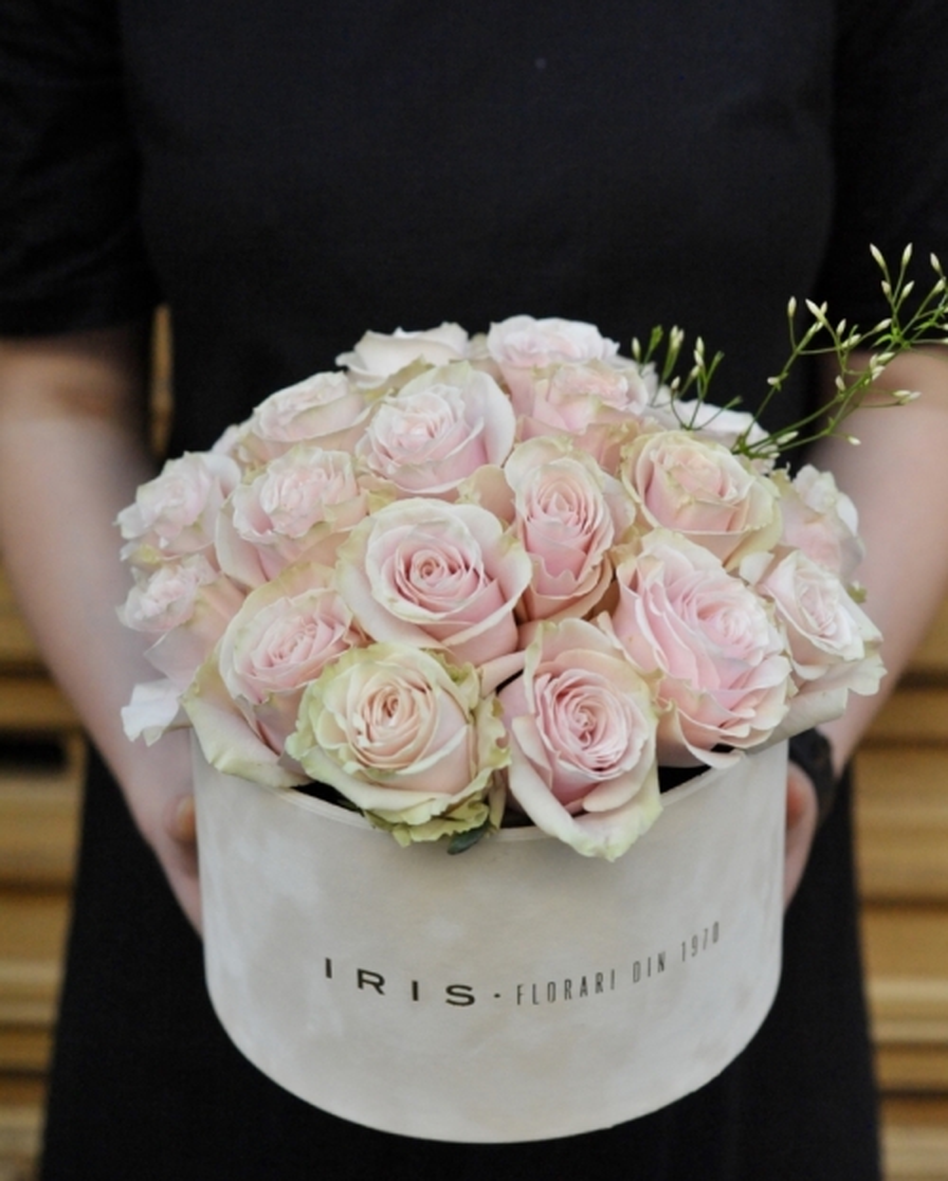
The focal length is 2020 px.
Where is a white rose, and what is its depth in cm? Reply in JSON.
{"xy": [402, 351], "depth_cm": 85.6}
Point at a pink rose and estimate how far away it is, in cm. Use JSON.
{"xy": [583, 740], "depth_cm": 71.5}
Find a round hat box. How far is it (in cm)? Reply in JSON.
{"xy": [492, 960], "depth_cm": 76.0}
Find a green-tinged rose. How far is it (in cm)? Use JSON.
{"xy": [404, 740], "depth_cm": 70.4}
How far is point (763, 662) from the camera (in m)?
0.734
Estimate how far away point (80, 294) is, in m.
1.125
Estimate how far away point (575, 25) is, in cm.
101.6
